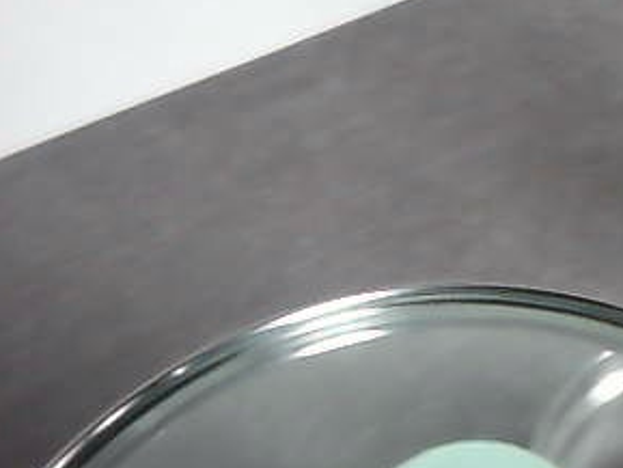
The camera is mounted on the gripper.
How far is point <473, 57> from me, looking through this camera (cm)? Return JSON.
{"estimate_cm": 62.7}
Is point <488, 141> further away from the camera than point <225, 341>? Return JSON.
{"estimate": true}
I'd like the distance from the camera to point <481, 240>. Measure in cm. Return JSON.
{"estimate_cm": 51.9}
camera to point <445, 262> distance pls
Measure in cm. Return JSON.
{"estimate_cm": 50.7}
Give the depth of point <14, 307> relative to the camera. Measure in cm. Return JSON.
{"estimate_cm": 48.5}
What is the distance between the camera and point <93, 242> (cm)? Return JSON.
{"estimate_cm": 51.3}
